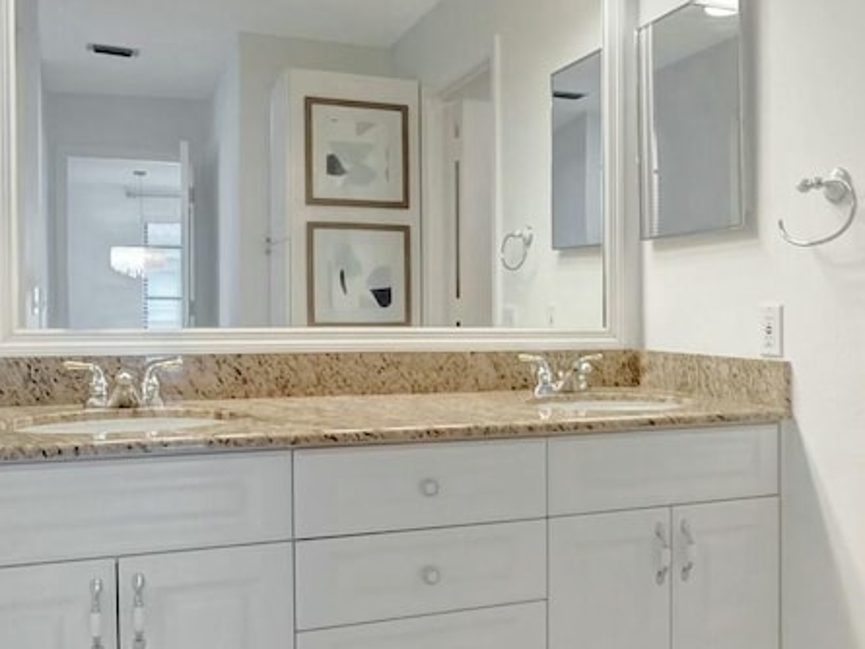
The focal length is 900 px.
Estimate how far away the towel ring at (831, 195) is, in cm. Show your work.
Edges: (817, 173), (817, 250)
Actual size ≈ 14.6 cm
Size in the image = 250 - 173 = 77 px
Distance from the camera = focal length × actual size / size in the image = 900 × 14.6 / 77 = 170.6 cm
